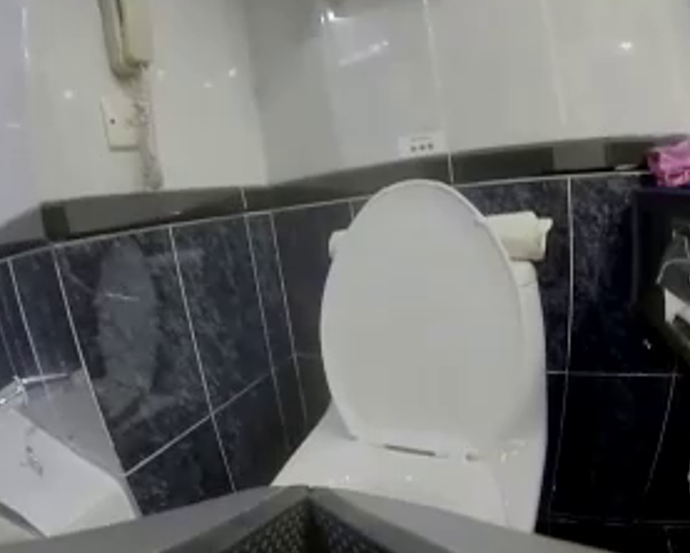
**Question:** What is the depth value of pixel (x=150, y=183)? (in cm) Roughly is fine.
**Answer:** approximately 59 cm

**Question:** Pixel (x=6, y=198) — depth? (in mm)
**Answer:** approximately 512 mm

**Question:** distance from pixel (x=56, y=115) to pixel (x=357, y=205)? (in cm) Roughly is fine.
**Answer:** approximately 62 cm

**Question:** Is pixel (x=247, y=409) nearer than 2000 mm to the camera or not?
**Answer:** yes

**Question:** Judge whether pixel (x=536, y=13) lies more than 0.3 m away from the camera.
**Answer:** yes

